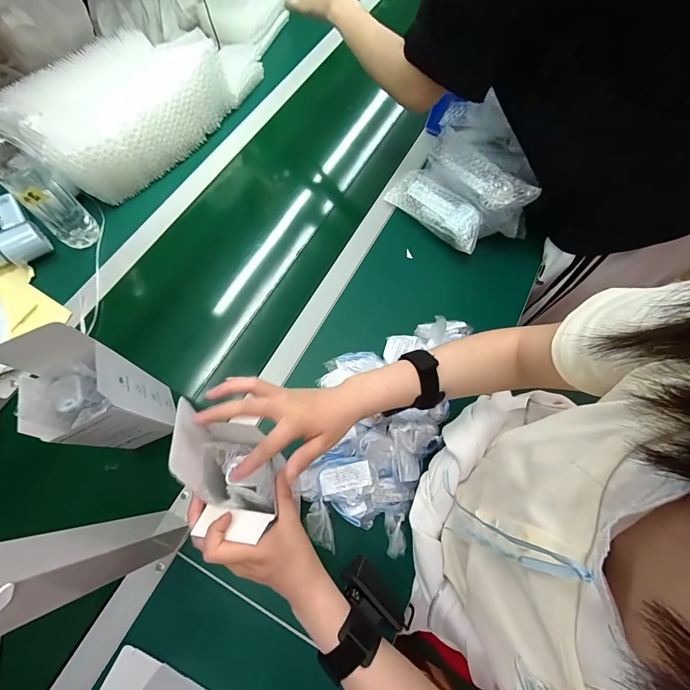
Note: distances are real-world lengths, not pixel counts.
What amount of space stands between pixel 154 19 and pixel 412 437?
100.5 cm

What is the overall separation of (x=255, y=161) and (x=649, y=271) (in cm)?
98.7

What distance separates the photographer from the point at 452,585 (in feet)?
1.25

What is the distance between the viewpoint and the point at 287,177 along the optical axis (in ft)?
3.59

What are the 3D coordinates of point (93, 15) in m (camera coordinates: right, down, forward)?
(-0.539, -0.706, 0.733)

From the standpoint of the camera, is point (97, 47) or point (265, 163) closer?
point (97, 47)

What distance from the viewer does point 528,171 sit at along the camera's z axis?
2.044 ft

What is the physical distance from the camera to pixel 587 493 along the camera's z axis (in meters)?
0.22

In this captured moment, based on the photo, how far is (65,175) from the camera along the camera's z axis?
0.56 metres

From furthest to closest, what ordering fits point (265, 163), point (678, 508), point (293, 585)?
point (265, 163), point (293, 585), point (678, 508)

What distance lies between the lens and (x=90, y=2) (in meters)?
0.71

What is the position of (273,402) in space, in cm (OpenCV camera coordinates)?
(-6.6, 5.4, 32.0)

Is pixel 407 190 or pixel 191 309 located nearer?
pixel 407 190

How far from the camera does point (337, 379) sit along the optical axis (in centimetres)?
54.7

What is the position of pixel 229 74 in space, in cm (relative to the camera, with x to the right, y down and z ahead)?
(-23.5, -54.8, 69.8)

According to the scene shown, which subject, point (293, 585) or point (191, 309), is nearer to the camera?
point (293, 585)

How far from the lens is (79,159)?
0.56 metres

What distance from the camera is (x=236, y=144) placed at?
994 millimetres

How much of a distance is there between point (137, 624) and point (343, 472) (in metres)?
0.32

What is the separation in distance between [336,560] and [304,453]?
226 mm

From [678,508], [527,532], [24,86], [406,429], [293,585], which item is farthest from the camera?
[24,86]

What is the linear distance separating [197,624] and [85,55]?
93.7 centimetres

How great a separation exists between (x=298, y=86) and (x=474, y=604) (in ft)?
3.33
